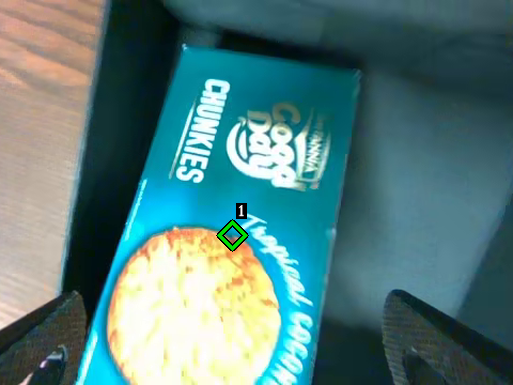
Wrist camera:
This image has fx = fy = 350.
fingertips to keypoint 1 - 0.1 cm to the right, 0.2 cm up, 4.0 cm forward
